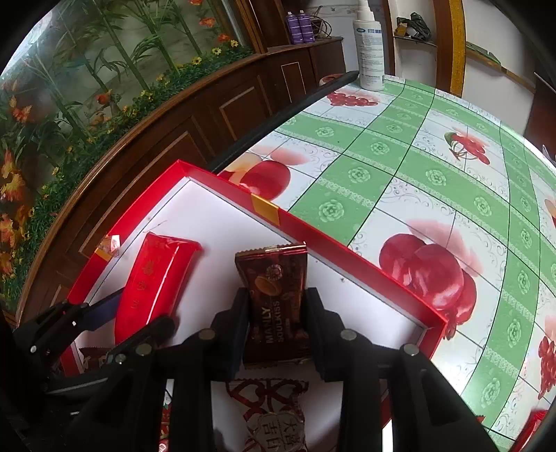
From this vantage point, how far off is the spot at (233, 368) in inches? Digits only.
2.7
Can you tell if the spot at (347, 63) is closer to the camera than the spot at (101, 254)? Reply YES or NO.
NO
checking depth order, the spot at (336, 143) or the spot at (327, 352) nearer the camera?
spot at (327, 352)
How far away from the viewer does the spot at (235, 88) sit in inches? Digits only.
31.6
